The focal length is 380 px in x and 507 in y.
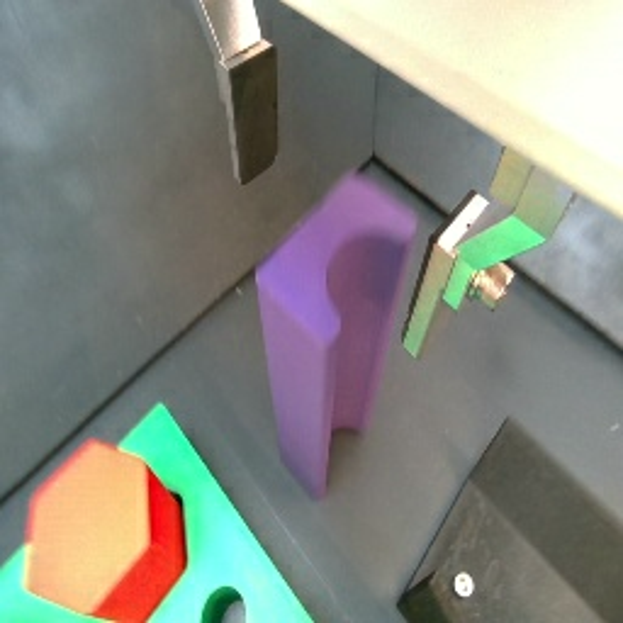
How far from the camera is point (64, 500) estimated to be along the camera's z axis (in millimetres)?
153

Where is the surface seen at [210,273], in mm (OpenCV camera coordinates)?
(-76, -25, 308)

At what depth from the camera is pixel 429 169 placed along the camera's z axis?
1.182 ft

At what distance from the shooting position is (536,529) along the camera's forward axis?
0.228 meters

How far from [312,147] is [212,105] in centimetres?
9.4

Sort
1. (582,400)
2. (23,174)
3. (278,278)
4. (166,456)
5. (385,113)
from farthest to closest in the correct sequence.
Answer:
(385,113)
(582,400)
(23,174)
(166,456)
(278,278)

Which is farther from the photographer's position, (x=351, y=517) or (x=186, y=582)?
(x=351, y=517)

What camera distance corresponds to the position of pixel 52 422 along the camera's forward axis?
25.7cm

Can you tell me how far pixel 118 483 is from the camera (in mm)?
157

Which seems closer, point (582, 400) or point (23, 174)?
point (23, 174)

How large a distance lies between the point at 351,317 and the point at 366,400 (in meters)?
0.068

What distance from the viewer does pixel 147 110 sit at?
276mm

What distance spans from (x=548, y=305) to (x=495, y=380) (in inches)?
3.13

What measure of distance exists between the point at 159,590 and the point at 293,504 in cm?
9.6

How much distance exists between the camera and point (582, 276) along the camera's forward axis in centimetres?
29.9

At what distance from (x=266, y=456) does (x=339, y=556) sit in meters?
0.068

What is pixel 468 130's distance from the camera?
0.342 m

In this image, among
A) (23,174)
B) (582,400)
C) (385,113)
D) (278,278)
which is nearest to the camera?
(278,278)

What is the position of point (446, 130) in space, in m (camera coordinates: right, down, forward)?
(0.132, -0.128, 0.352)

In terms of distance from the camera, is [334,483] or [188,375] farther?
[188,375]

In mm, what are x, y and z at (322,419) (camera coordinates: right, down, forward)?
(8, 35, 167)

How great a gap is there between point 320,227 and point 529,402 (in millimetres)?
218

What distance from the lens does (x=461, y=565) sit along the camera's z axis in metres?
0.226
